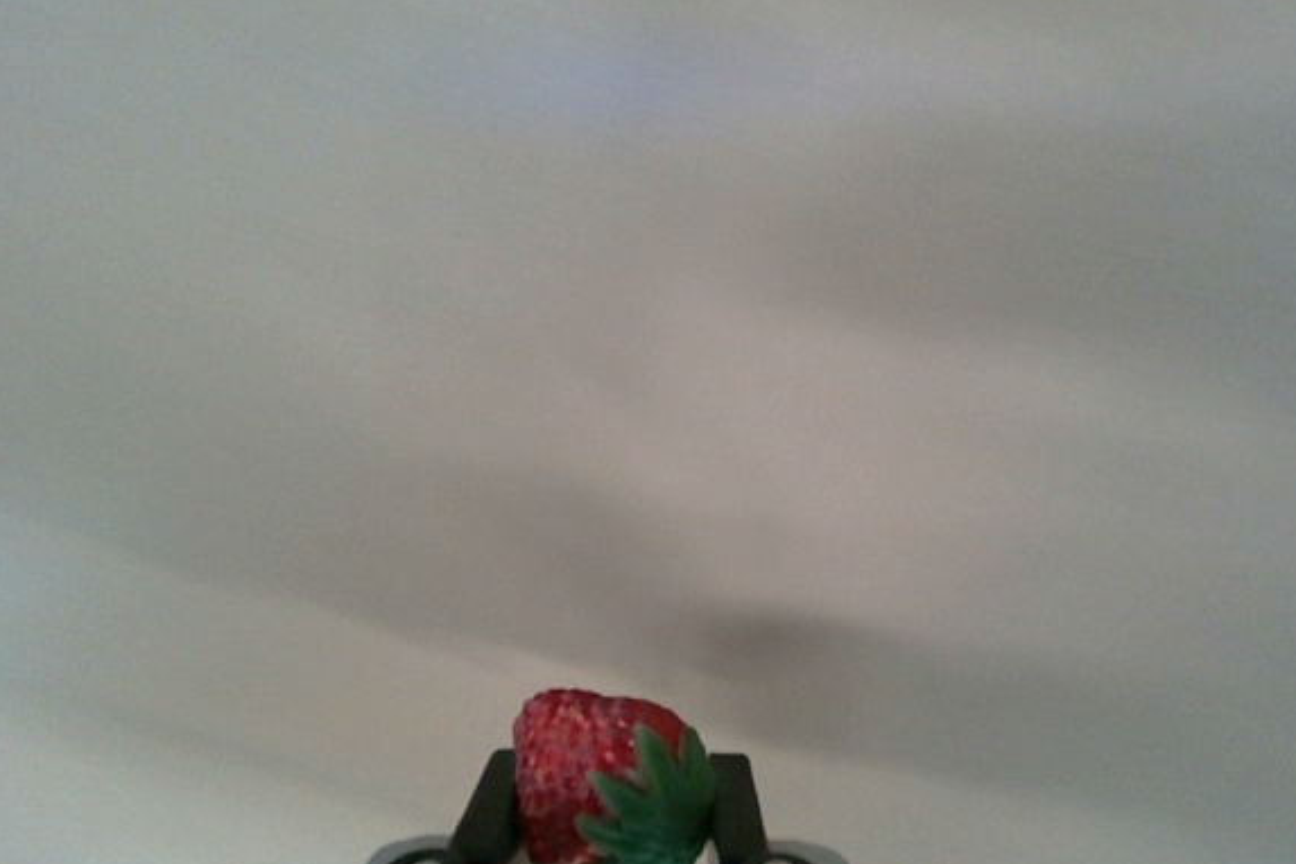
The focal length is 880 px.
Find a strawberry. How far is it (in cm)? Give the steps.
Location: (616, 776)
Opposite edges: (519, 799), (713, 799)
Size in the image = 713 − 519 = 194 px
Physical size ≈ 2.9 cm
Distance from the camera = focal length × physical size ÷ size in the image = 880 × 2.9 ÷ 194 = 13.2 cm
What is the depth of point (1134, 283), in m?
0.14
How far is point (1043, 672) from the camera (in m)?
0.18
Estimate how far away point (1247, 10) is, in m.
0.12
